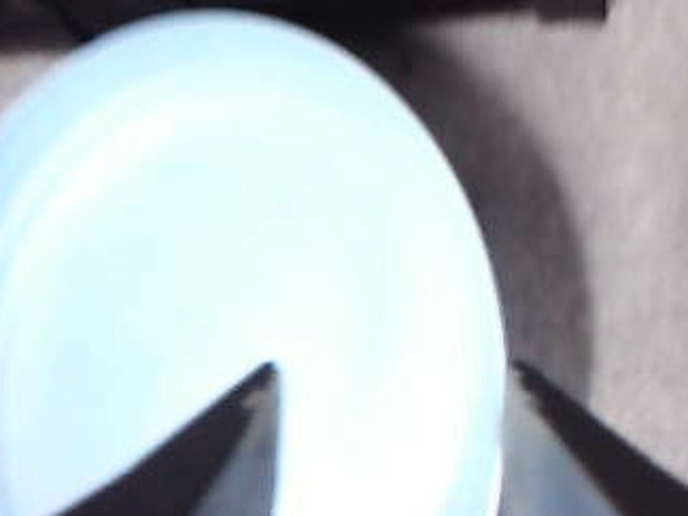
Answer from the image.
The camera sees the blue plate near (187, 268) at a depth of 0.284 metres.
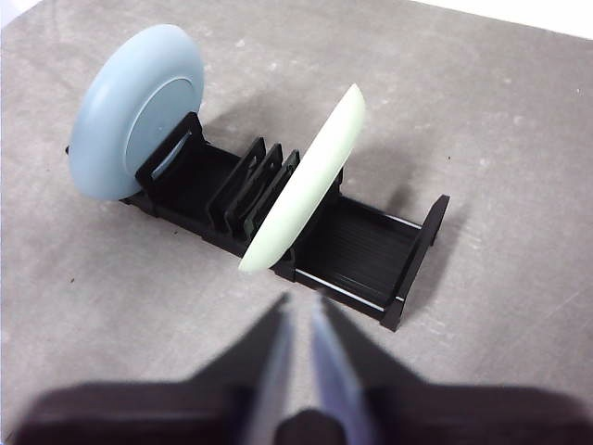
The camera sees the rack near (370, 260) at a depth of 0.447 metres.
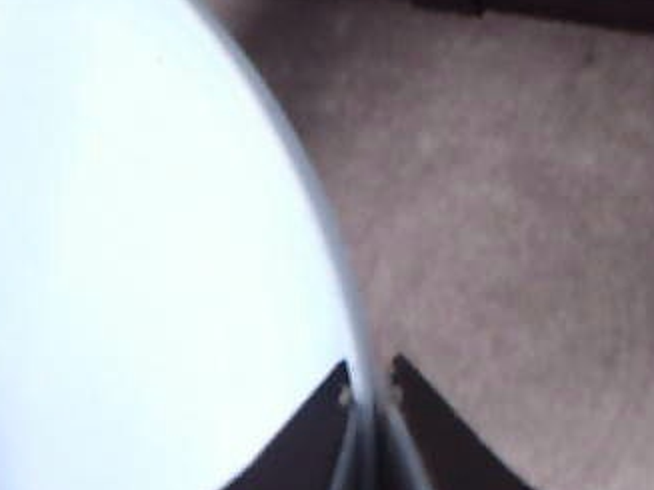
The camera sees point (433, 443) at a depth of 0.103 metres.
